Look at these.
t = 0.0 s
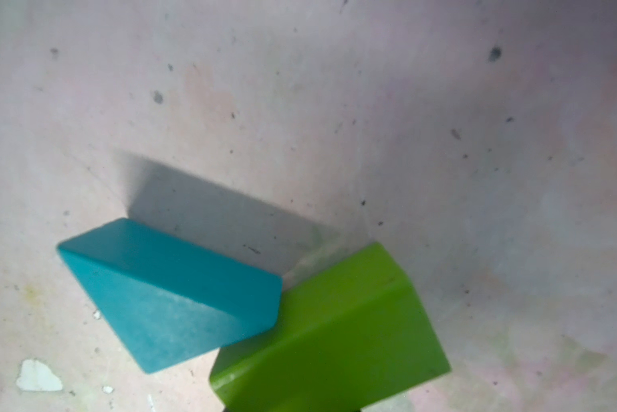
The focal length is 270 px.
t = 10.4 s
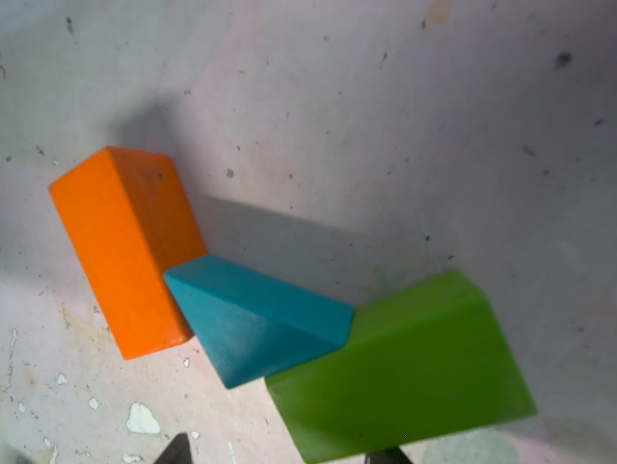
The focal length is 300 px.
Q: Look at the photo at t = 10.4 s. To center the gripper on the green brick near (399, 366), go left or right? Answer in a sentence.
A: The answer is right.
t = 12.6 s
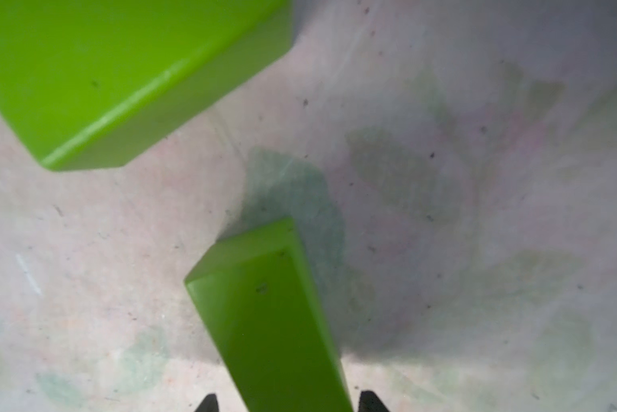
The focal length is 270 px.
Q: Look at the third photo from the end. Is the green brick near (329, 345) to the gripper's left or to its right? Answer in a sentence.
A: For the green brick near (329, 345), it's right.
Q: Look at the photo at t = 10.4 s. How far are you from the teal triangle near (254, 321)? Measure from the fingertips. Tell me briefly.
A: Estimated at 3.8 cm.
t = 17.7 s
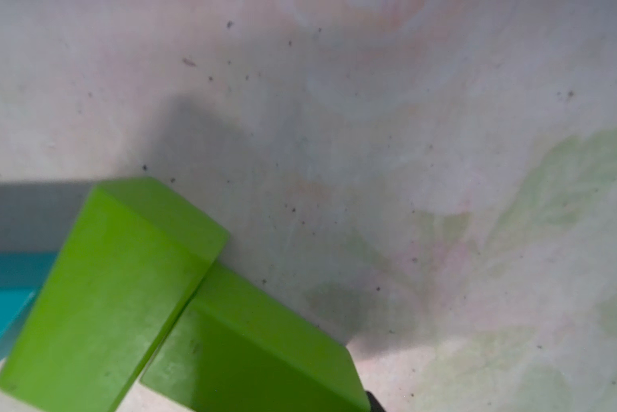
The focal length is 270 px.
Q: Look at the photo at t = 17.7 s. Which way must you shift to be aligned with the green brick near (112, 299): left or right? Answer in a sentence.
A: That's left.
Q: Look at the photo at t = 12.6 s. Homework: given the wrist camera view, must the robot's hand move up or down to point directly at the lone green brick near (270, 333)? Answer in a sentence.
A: Shift up, then it points at the lone green brick near (270, 333).
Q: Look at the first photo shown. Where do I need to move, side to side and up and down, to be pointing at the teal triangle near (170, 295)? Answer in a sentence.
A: Jog 2.9 cm left and 4.7 cm up.
